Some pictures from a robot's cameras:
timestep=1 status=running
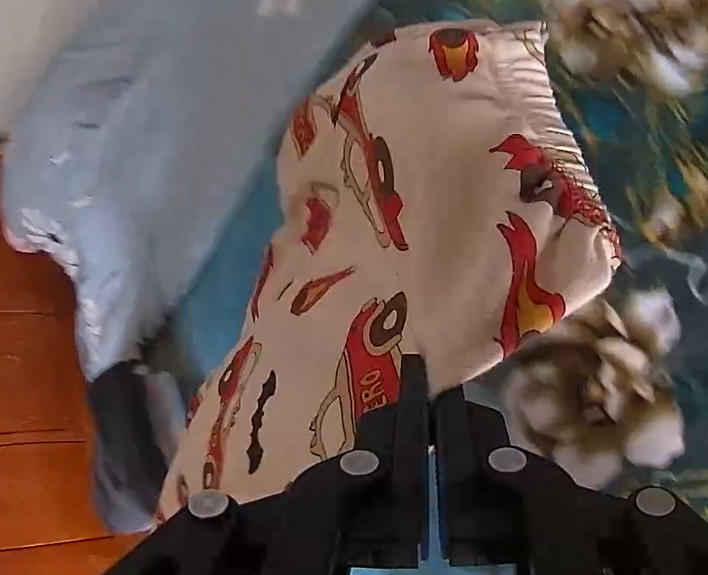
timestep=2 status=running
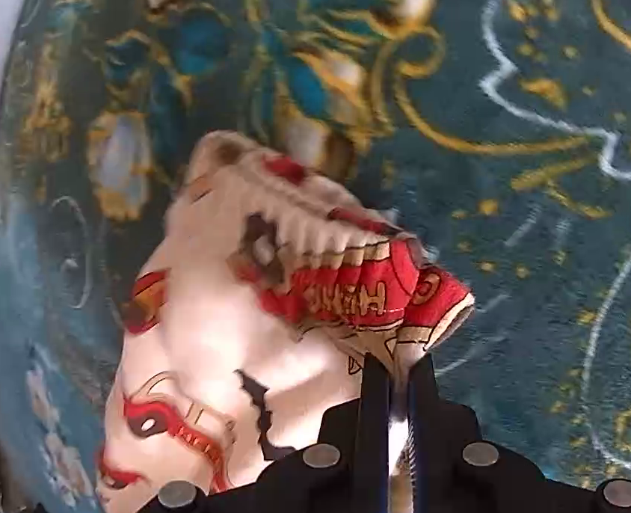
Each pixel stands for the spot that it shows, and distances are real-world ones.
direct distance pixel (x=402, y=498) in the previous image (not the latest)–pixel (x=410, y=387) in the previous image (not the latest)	32 millimetres
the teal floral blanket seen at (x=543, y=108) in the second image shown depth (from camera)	105 millimetres
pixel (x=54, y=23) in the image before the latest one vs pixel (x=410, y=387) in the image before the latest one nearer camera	pixel (x=410, y=387) in the image before the latest one
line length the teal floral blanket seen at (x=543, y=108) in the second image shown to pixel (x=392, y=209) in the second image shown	52 millimetres
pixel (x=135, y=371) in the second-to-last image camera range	657 millimetres
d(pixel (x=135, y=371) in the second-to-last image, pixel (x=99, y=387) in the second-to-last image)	63 millimetres
